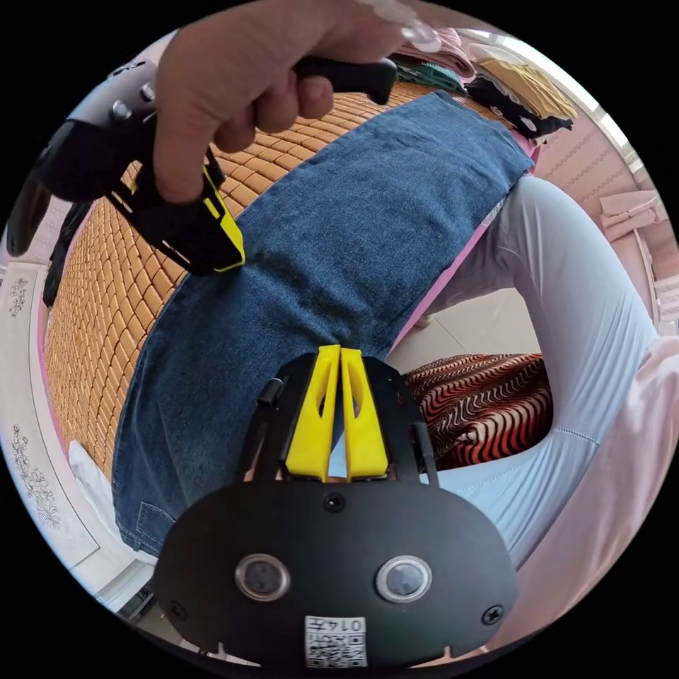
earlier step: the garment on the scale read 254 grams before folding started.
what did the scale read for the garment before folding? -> 254 grams
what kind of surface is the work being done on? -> it's a tan mat made of small rectangular tiles, and it looks like it's on a bed.
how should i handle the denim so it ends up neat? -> grip it by the edge, lift it gently and lay it down flat, smoothing out any wrinkles as you go.
Estimate the distance from the camera to the dark blue jeans at pixel (339, 225). In meters, please. -> It's roughly 0.183 m from the lens.
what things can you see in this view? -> there's a pair of folded denim jeans, two black and yellow grippers, a hand, a person's leg in light clothing, a wavy-striped red and black cloth, and a stack of folded fabrics.
